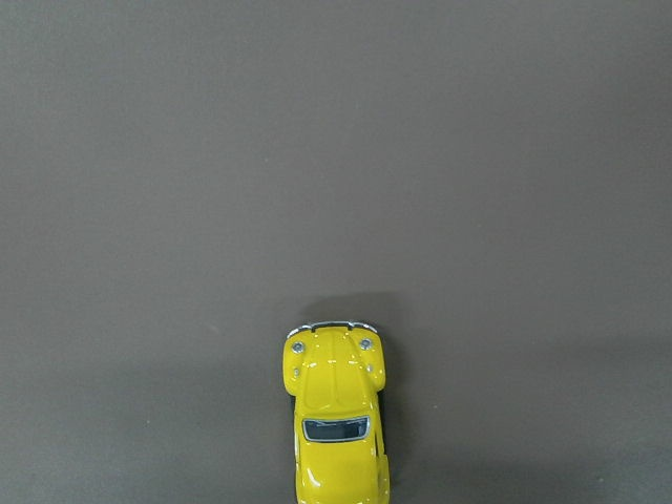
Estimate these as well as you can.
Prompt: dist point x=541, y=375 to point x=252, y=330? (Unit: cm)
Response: It's about 15.2 centimeters.

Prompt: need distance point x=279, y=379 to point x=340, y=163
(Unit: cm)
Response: Just about 11.6 centimeters.

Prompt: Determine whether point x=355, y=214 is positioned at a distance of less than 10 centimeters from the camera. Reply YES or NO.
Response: NO

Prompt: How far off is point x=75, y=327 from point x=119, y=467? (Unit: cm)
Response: Just about 8.4 centimeters.

